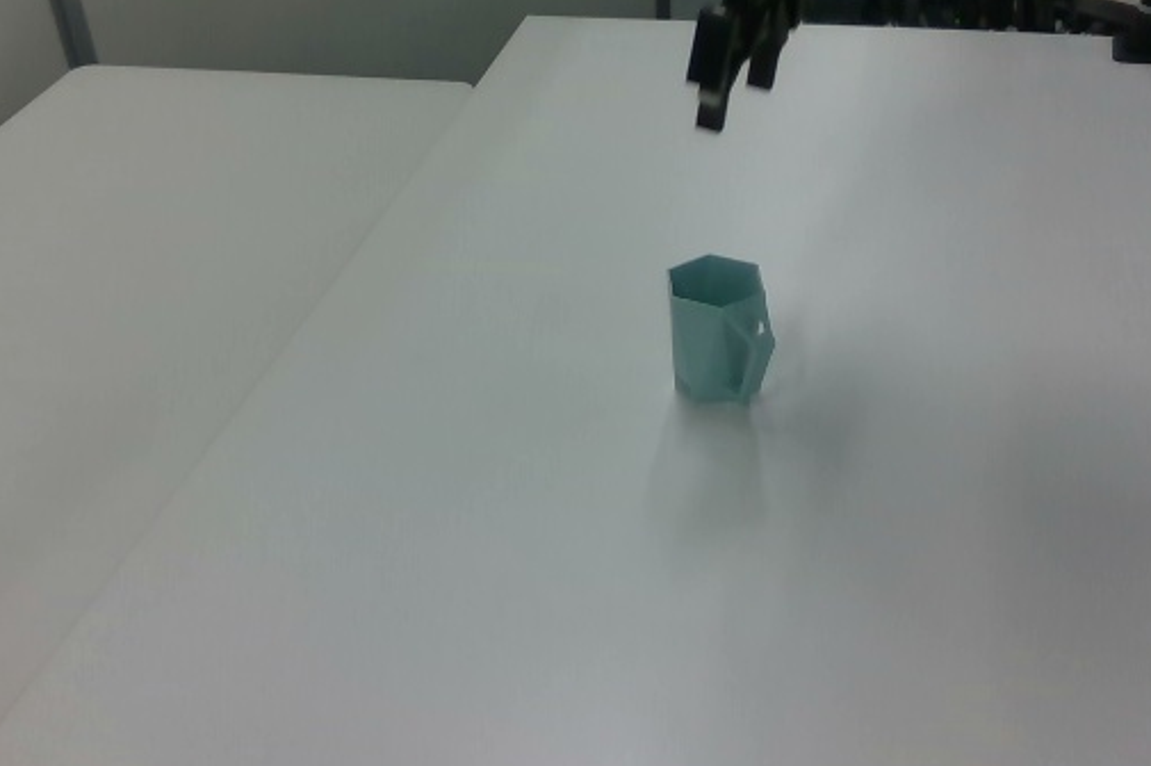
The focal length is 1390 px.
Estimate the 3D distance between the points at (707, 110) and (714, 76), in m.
0.04
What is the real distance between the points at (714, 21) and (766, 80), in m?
0.14
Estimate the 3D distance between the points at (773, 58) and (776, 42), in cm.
1.3
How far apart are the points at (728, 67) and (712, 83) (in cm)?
2.4
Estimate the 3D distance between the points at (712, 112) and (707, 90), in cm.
1.8
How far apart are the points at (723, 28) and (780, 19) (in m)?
0.09
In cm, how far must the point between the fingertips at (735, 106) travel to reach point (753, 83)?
4.4
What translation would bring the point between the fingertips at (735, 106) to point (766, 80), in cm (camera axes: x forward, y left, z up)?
2.2, -3.0, 2.5
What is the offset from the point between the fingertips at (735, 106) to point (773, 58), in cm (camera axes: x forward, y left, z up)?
0.9, -3.3, 4.0
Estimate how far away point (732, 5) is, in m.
1.01
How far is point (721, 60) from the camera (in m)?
1.01
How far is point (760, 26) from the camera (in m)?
1.04
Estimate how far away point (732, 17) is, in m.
1.00
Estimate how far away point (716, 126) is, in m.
1.07
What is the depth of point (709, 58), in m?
1.05
